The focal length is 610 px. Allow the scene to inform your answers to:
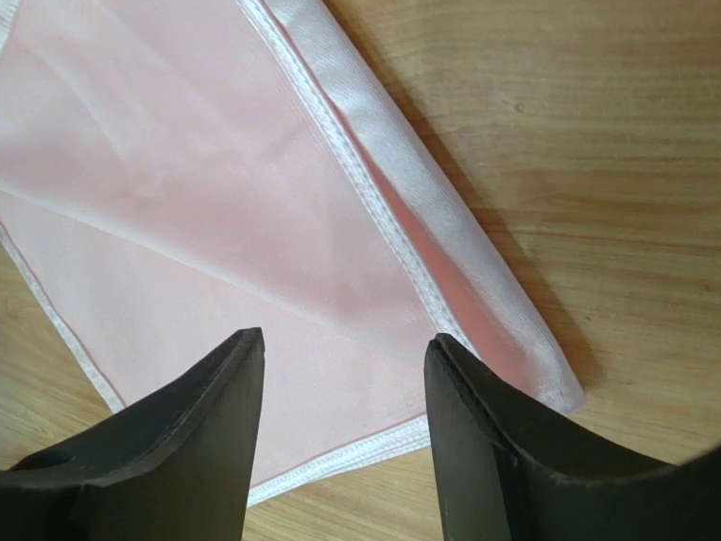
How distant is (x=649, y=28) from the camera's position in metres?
0.130

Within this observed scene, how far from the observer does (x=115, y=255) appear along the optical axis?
27.7 cm

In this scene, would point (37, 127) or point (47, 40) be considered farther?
point (37, 127)

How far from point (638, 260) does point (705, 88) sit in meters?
0.042

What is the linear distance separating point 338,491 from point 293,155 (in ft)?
0.464

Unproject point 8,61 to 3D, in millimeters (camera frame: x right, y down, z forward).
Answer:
(-157, -93, 265)

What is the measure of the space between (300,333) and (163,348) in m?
0.092

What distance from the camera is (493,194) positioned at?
0.164 metres

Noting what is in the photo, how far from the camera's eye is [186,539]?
81 mm

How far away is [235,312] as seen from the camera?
24.4 centimetres

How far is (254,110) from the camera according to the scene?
0.651 ft

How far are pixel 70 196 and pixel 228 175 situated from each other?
0.107 meters

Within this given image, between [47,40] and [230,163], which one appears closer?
[230,163]

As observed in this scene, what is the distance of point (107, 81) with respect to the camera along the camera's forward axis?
0.233m

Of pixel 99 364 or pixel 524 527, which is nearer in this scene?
pixel 524 527

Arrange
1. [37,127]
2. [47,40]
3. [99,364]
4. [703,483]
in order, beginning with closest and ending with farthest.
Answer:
[703,483] → [47,40] → [37,127] → [99,364]

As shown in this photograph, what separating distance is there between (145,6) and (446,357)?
165mm

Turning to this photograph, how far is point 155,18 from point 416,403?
160 millimetres

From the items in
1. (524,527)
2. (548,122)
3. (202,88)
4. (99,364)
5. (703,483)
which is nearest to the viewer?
(703,483)

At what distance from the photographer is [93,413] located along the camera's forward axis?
0.357 metres

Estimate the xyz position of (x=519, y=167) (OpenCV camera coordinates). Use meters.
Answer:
(0.041, -0.026, 0.158)

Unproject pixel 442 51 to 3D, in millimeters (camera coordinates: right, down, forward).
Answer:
(21, -56, 157)

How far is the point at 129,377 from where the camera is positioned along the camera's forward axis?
12.36 inches
